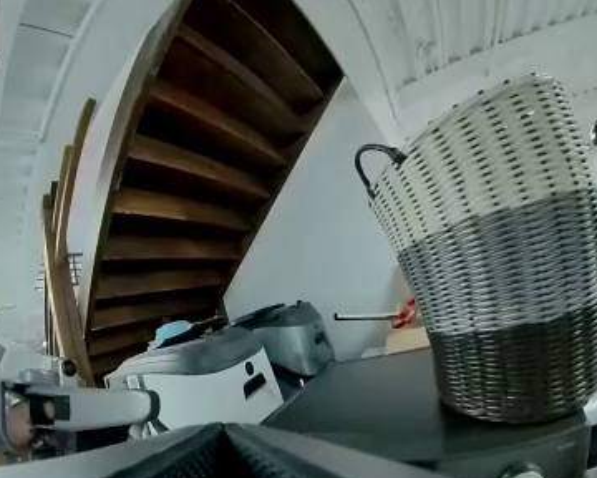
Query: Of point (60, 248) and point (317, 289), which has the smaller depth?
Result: Point (60, 248)
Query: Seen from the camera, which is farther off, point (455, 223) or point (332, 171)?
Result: Point (332, 171)
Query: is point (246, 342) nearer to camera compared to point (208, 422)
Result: No
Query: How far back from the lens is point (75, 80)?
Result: 823 mm
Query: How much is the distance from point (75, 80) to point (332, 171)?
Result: 1621 mm
